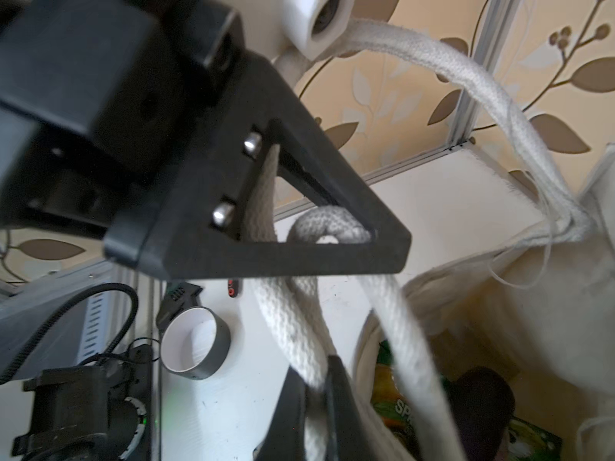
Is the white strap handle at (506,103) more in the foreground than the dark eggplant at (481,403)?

yep

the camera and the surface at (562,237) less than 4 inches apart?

nope

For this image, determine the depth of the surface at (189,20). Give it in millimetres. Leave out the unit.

61

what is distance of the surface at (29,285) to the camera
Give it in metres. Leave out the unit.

0.533

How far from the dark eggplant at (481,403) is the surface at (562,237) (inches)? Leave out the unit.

6.6

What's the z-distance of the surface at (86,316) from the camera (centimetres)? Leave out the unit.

47.4

